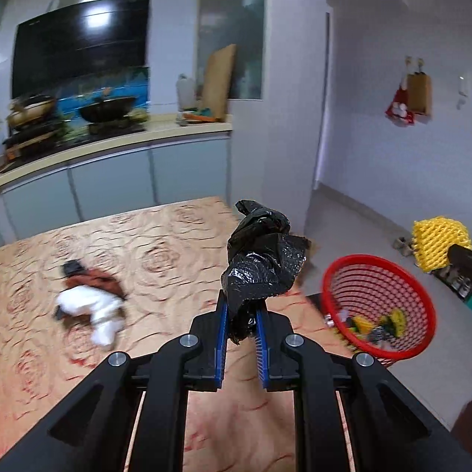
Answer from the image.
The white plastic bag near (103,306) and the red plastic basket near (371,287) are 43.4 cm apart.
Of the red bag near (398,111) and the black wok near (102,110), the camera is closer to the black wok.
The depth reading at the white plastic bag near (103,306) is 20.9 cm.
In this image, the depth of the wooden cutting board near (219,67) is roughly 87.6 cm.
